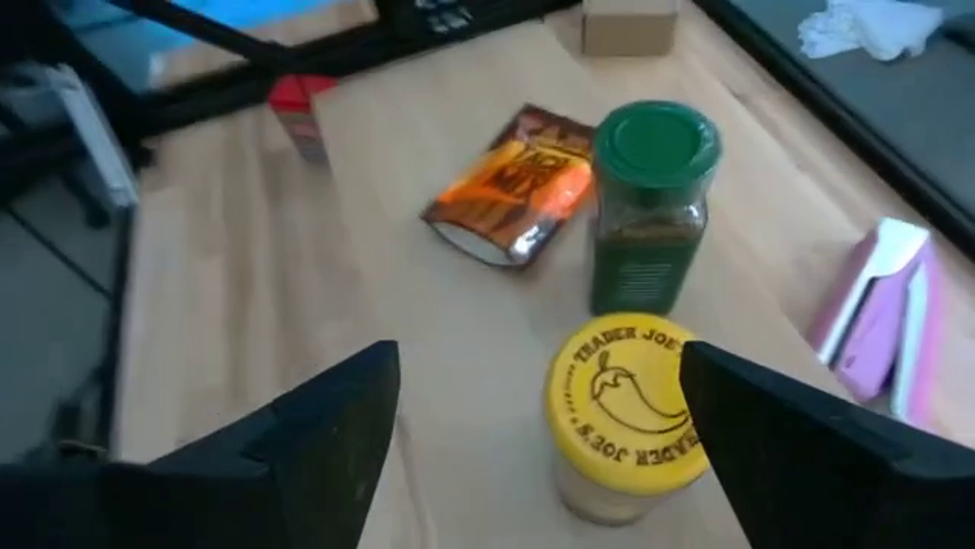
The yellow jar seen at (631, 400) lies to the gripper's right.
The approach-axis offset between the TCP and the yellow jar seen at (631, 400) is 1.2 centimetres.
